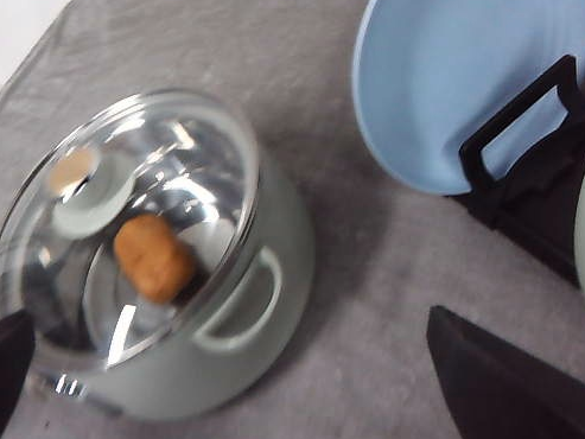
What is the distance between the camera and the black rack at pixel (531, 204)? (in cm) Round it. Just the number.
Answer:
40
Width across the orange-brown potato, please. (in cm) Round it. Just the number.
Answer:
5
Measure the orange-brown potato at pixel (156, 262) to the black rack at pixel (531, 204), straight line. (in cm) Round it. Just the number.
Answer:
29
